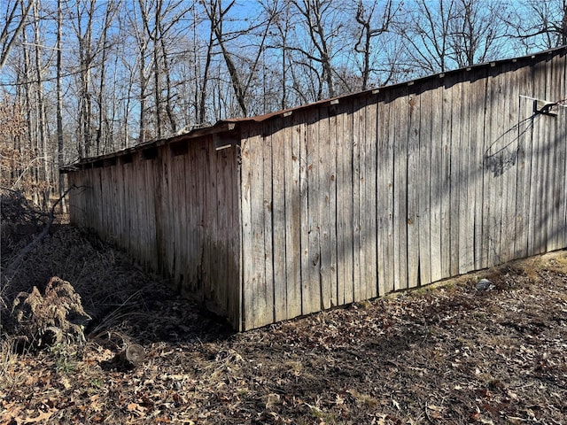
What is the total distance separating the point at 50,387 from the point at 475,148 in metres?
6.52

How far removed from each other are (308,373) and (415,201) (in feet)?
10.6

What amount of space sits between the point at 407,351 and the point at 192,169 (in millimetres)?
3493

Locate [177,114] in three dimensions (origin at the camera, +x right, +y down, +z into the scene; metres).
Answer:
(-5.41, -5.00, 21.73)

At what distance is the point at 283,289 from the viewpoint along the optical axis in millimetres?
5066

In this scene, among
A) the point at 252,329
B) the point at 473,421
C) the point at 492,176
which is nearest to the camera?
the point at 473,421

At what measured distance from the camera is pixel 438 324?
17.3 ft

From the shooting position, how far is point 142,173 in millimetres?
7559

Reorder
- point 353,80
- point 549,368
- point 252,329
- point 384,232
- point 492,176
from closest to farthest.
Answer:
1. point 549,368
2. point 252,329
3. point 384,232
4. point 492,176
5. point 353,80

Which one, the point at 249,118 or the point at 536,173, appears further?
the point at 536,173

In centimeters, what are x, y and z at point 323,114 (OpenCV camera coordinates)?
(50, -121, 527)

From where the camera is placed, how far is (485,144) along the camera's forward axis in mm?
6922

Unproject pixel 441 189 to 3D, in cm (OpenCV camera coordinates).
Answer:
(242, -35, 650)

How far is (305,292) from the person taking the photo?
524 centimetres

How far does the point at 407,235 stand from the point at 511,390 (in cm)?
274

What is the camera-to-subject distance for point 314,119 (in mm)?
5195

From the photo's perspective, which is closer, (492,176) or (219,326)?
(219,326)

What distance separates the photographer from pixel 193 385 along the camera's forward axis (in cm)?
388

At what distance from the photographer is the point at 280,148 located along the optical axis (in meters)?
4.97

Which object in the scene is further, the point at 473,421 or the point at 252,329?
the point at 252,329

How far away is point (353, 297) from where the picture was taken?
5.66 meters

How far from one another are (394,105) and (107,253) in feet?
19.1

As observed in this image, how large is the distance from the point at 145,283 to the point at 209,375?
310 centimetres
